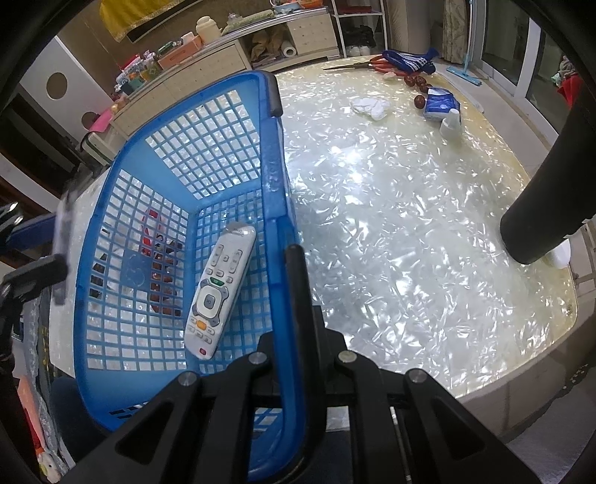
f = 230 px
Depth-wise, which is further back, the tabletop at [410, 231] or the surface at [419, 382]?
tabletop at [410, 231]
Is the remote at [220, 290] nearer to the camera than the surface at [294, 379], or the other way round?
surface at [294, 379]
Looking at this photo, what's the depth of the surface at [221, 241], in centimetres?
21.3
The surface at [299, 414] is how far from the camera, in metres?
0.060
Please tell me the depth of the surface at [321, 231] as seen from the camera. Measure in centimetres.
22.5
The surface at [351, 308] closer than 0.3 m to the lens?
yes
